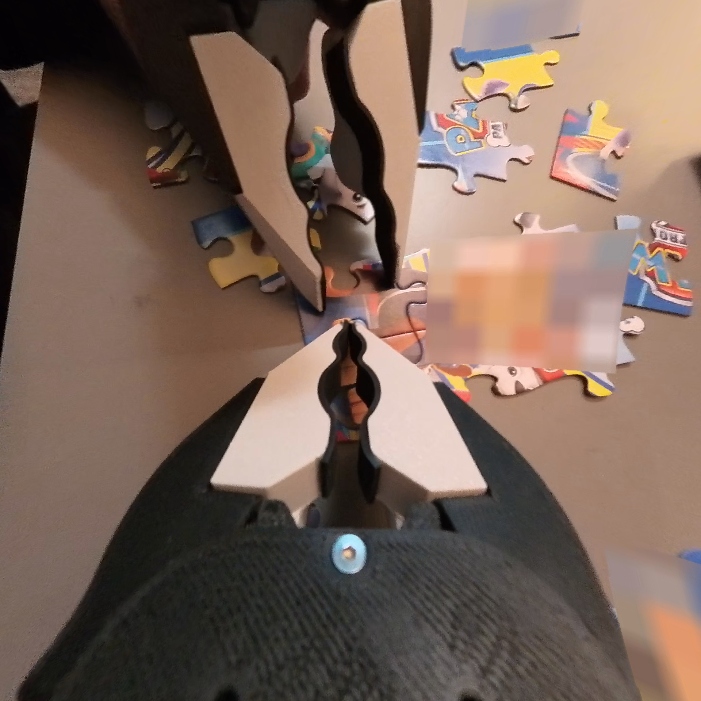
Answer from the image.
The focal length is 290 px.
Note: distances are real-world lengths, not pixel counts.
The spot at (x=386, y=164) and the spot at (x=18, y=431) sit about twenty centimetres from each other.
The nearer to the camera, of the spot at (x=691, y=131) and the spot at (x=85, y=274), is the spot at (x=85, y=274).
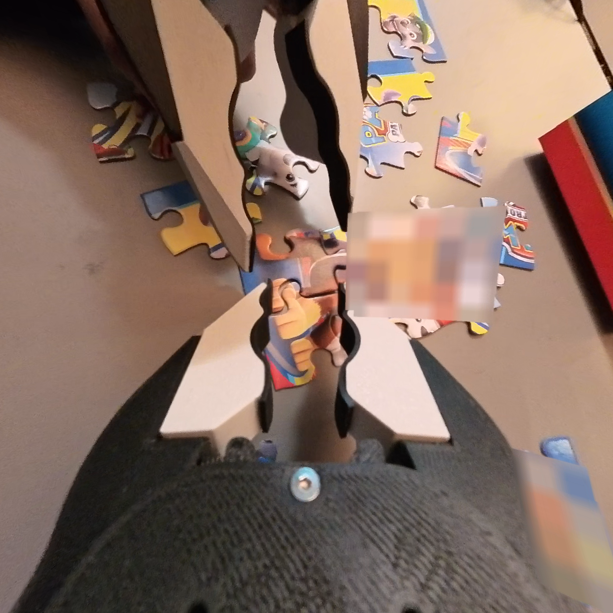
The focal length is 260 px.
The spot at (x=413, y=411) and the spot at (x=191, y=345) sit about seven centimetres from each other.
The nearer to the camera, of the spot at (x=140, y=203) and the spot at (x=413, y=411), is the spot at (x=413, y=411).
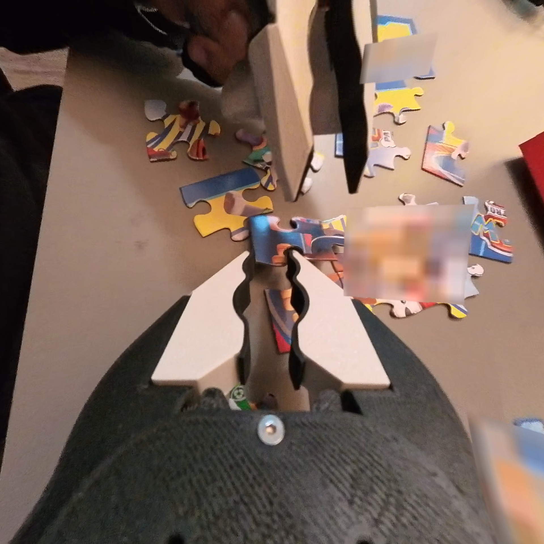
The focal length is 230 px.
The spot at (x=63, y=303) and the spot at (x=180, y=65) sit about twenty-two centimetres from each other.
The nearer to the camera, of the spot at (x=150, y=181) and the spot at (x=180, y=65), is the spot at (x=150, y=181).
